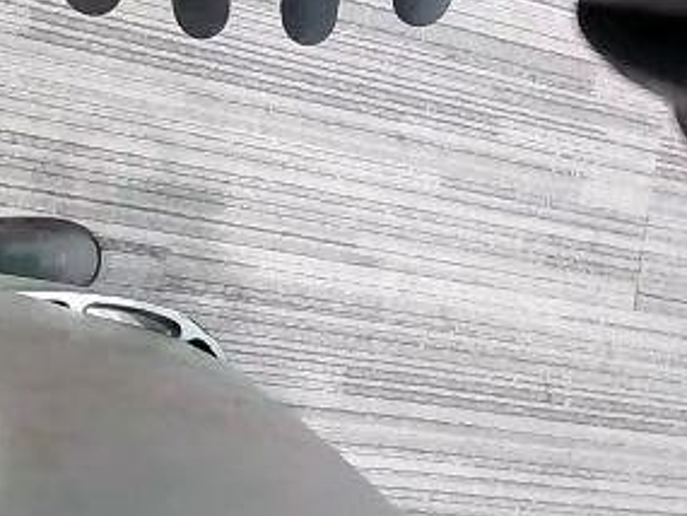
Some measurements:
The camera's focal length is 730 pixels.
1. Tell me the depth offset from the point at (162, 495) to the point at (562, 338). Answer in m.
The gap is 0.614 m.
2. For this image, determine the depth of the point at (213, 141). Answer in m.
0.591 m, roughly.
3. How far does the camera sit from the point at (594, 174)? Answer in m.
0.715 m or so.
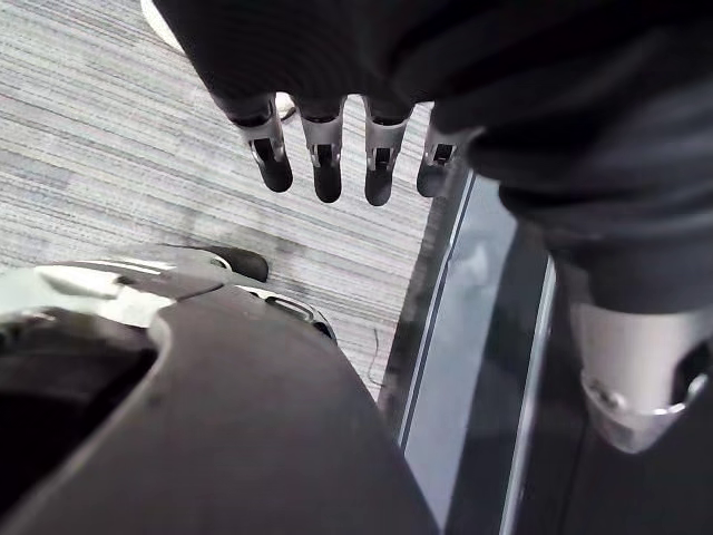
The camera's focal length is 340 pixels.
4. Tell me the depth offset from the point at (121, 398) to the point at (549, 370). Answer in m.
The gap is 0.467 m.
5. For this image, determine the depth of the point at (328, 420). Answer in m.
0.100 m, roughly.
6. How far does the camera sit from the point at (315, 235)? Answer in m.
0.592 m or so.
